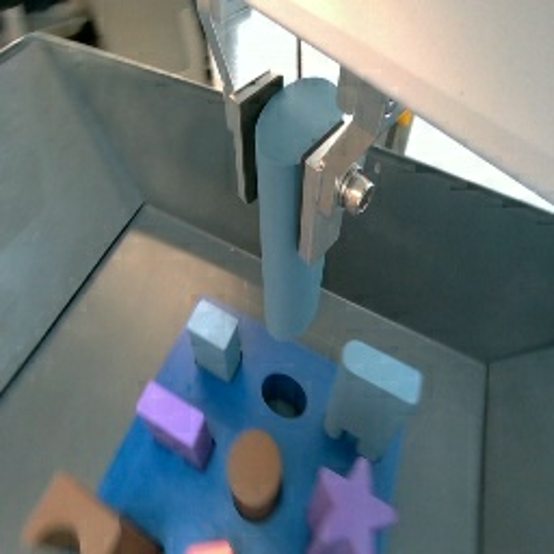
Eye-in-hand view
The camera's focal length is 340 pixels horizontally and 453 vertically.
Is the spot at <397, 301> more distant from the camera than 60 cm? no
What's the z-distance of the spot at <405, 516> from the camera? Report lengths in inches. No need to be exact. It's about 13 in away.
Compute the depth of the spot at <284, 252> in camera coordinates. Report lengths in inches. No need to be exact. Around 6 in.
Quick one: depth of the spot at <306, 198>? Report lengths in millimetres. That's 126 mm.
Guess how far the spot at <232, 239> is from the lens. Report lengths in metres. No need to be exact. Its depth is about 0.47 m.
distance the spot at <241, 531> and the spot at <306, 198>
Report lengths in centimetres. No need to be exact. Looks like 23 cm.
